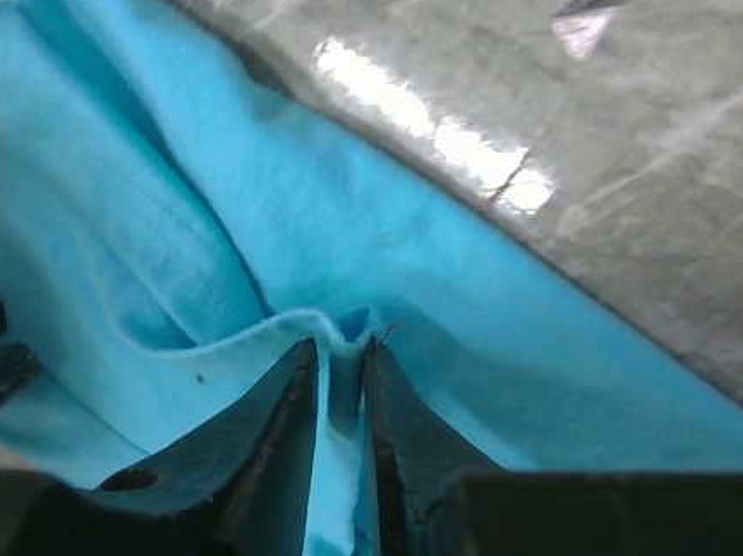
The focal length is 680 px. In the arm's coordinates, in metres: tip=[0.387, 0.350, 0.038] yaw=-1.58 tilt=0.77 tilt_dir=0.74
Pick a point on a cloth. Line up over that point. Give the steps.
Cloth: pixel (169, 223)
Going straight down, the gripper lands at: (349, 350)
Gap right in the picture ≈ -0.056 m
Gap up in the picture ≈ 0.021 m
Picture right, in the arm's axes = (cos(yaw), sin(yaw)) = (cos(-1.58), sin(-1.58)) = (-0.009, -1.000)
Picture up, in the arm's axes = (-sin(yaw), cos(yaw)) = (1.000, -0.009)
Move = gap right × picture right + gap up × picture up = -0.056 × (-0.009, -1.000) + 0.021 × (1.000, -0.009) = (0.022, 0.056) m
Goal = tip + move = (0.387, 0.350) + (0.022, 0.056) = (0.409, 0.406) m
Length of the move = √(0.022² + 0.056²) = 0.060 m
Already lined up (within 0.02 m)? 0.060 ≥ 0.02, so no
